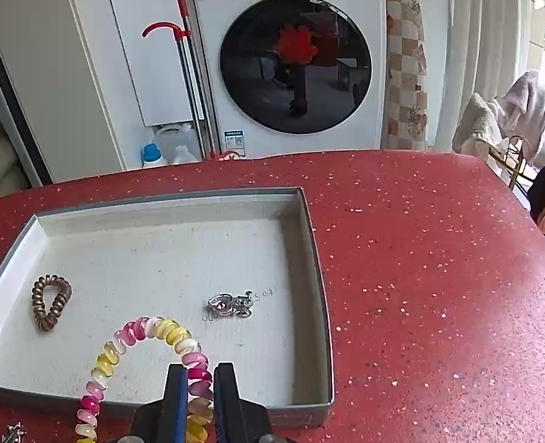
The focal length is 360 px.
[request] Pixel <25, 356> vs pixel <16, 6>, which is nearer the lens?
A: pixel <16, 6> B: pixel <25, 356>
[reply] B
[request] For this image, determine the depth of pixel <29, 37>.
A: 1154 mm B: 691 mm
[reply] B
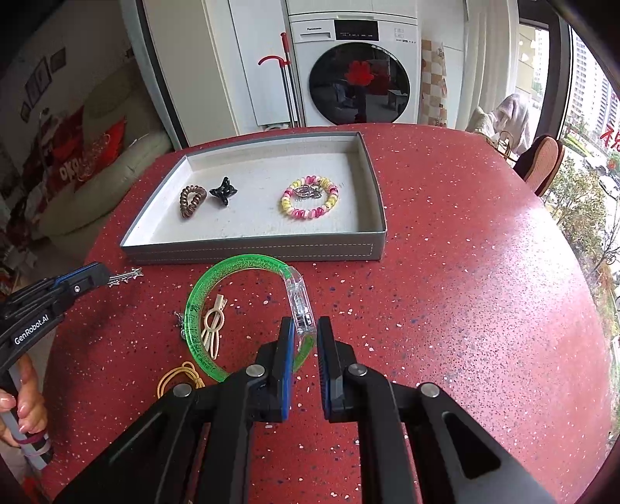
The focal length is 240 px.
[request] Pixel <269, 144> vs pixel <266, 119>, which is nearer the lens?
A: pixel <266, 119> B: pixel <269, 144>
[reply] B
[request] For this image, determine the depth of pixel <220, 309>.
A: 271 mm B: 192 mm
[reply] B
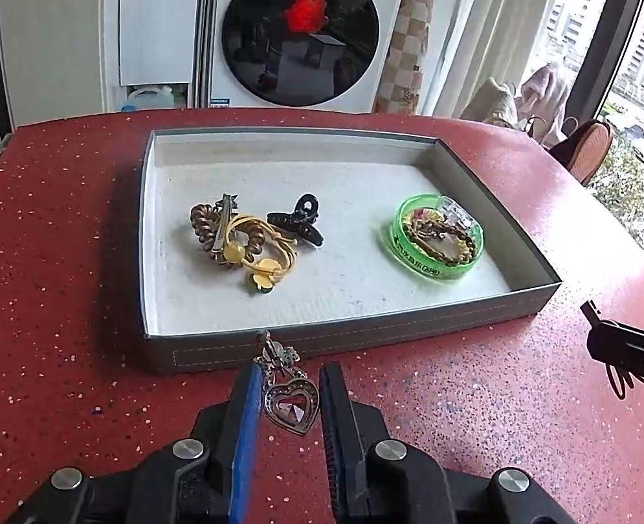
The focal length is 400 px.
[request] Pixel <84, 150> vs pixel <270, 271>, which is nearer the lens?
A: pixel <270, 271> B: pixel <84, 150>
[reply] A
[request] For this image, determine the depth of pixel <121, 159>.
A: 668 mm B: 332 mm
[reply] B
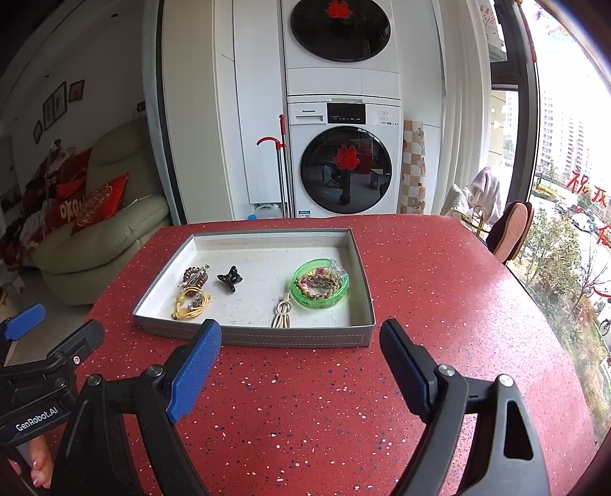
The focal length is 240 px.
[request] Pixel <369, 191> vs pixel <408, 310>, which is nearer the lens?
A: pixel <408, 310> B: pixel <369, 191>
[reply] A
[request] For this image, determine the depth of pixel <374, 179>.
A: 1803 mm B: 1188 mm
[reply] B
